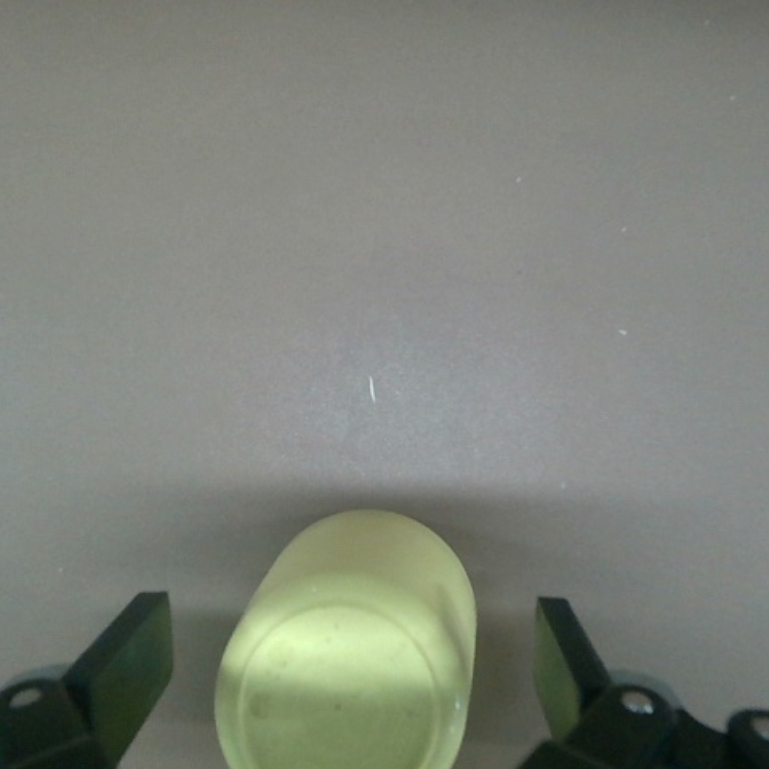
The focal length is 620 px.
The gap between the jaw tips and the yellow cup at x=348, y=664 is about 1.2 inches.
